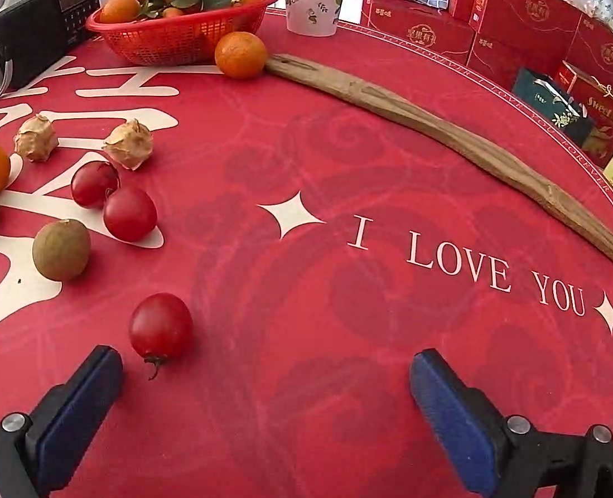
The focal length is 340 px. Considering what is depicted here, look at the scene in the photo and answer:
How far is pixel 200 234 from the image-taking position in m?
0.142

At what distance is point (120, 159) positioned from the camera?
15.0 centimetres

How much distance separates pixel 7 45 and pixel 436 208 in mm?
377

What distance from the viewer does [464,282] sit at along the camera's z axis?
0.468ft

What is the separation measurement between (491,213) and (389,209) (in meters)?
0.064

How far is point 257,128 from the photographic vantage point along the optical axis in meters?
0.191

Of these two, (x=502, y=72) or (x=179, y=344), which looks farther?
(x=502, y=72)

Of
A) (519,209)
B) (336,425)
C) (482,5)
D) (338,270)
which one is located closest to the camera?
(336,425)

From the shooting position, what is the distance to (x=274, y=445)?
9.7cm

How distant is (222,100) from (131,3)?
0.147 meters

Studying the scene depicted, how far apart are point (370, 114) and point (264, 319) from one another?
6.16 inches

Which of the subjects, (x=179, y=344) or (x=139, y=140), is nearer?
(x=179, y=344)

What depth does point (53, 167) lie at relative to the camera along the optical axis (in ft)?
0.528

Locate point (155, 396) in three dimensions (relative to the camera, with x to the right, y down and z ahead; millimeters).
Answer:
(-50, 50, 101)

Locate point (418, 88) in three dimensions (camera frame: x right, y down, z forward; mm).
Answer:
(94, -130, 250)

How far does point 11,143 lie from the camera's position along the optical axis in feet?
0.571

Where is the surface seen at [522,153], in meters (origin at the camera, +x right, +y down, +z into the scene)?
(0.166, -0.071, 0.217)

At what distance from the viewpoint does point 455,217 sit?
16.6cm

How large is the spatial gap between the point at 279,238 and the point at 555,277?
14.9 centimetres

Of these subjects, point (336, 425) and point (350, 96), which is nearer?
point (336, 425)

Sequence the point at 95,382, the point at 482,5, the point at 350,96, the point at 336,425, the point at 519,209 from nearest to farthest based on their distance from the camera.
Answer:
the point at 95,382, the point at 336,425, the point at 519,209, the point at 350,96, the point at 482,5

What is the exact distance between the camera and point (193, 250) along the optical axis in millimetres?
138

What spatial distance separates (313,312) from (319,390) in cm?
3.0
